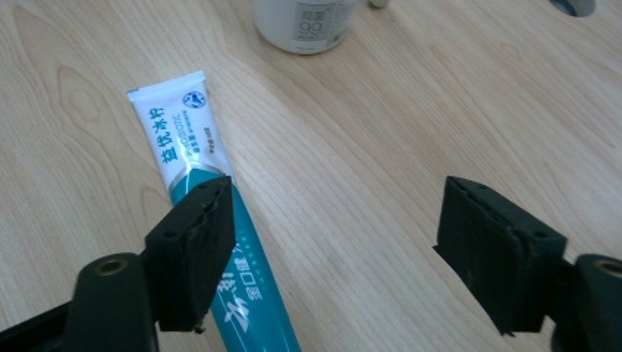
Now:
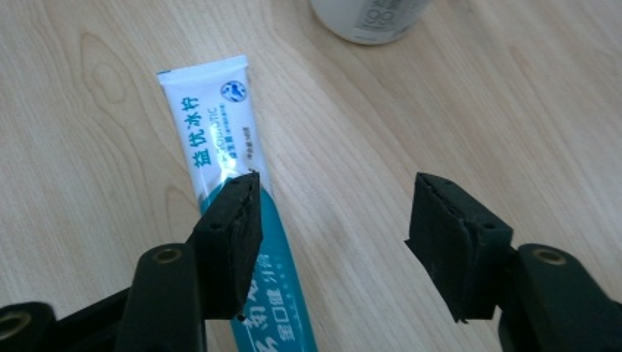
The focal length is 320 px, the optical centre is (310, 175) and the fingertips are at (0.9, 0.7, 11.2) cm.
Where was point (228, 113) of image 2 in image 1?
[190, 117]
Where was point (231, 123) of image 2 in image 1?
[193, 125]
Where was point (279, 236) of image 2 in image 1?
[242, 214]
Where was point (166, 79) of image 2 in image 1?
[134, 96]
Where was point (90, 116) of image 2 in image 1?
[68, 134]
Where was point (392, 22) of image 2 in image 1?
[322, 32]
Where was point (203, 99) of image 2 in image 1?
[167, 108]
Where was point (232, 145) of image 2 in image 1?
[195, 142]
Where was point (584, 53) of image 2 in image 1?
[492, 46]
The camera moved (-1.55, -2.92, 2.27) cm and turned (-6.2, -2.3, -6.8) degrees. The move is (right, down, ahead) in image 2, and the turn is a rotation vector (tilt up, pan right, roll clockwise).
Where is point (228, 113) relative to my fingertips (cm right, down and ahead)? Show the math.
In image 1: (190, 117)
Lens distortion: small
With the camera's turn undone = (190, 117) rotated by (6.2, 2.3, 6.8) degrees = (211, 68)
Disparity in y = 68 - 113 = -45 px
Pixels from centre = 68 - 175 = -107 px
Depth = (focal length × move down - pixels from centre × move ahead) / disparity = (320 × (-2.92) - (-107) × 2.27) / (-45) = (-934.4 - (-242.89)) / (-45) = -691.51 / (-45) = 15.4 cm
Right of the camera = (x - centre x) × depth / focal length = (228 - 310) × 15.4 / 320 = -3.9 cm
Down from the camera = (y - centre y) × depth / focal length = (113 - 175) × 15.4 / 320 = -3.0 cm
From the fingertips = (right, down, depth) - fingertips = (-3.9, -3.0, 15.4) - (0.9, 0.7, 11.2) = (-4.8, -3.7, 4.2) cm
Between the fingers? no
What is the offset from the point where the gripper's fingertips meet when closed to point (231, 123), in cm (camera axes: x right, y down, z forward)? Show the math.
In image 1: (193, 125)
Lens distortion: small
With the camera's turn undone = (193, 125) rotated by (6.2, 2.3, 6.8) degrees = (213, 77)
Disparity in y = 77 - 123 = -46 px
Pixels from centre = 77 - 175 = -98 px
Depth = (focal length × move down - pixels from centre × move ahead) / disparity = (320 × (-2.92) - (-98) × 2.27) / (-46) = (-934.4 - (-222.46)) / (-46) = -711.94 / (-46) = 15.5 cm
Right of the camera = (x - centre x) × depth / focal length = (231 - 310) × 15.5 / 320 = -3.8 cm
Down from the camera = (y - centre y) × depth / focal length = (123 - 175) × 15.5 / 320 = -2.5 cm
From the fingertips = (right, down, depth) - fingertips = (-3.8, -2.5, 15.5) - (0.9, 0.7, 11.2) = (-4.7, -3.2, 4.3) cm
Between the fingers? no
